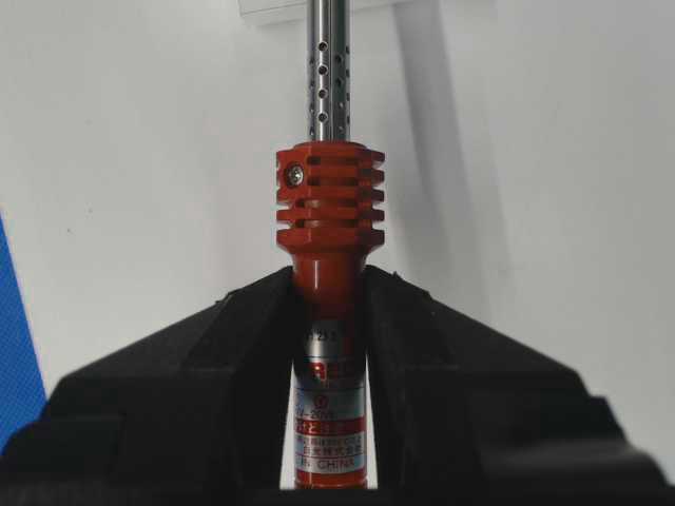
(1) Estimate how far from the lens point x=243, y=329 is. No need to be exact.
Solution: Roughly 10 centimetres
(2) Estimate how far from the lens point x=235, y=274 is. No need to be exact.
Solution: Roughly 20 centimetres
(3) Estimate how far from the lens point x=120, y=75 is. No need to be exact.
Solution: Roughly 20 centimetres
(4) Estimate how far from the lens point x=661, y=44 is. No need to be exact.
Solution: Roughly 19 centimetres
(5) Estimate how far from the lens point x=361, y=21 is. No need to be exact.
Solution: Roughly 19 centimetres
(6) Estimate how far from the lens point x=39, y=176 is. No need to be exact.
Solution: Roughly 20 centimetres
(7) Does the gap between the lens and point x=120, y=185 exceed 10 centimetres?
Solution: Yes
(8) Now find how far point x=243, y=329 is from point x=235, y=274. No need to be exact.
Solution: Roughly 10 centimetres
